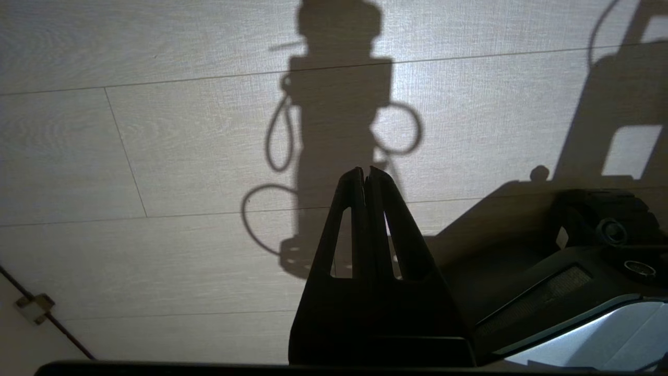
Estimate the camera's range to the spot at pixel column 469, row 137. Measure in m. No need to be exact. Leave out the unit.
0.46

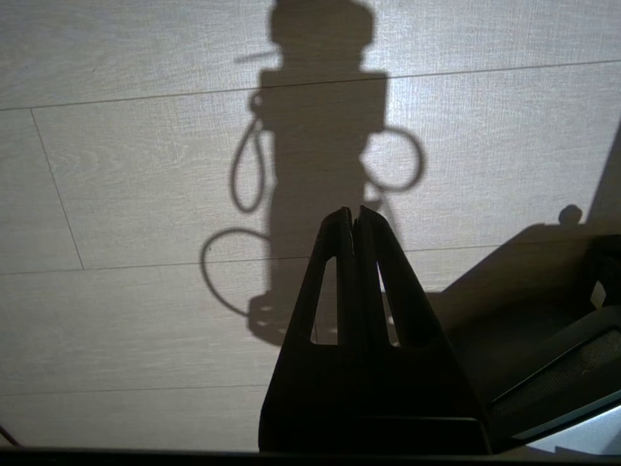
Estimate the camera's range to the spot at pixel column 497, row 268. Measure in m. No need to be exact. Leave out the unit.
0.51

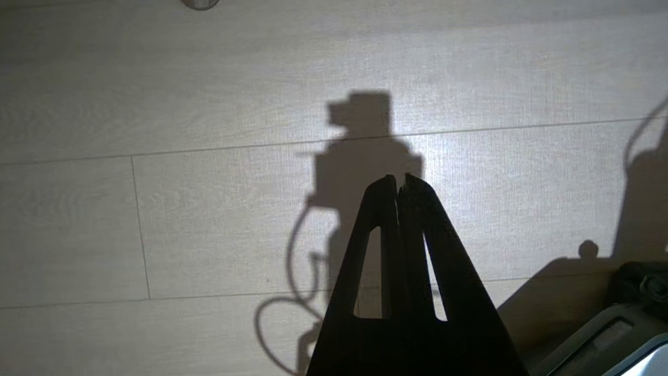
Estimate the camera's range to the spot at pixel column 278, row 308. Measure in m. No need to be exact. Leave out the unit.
0.59

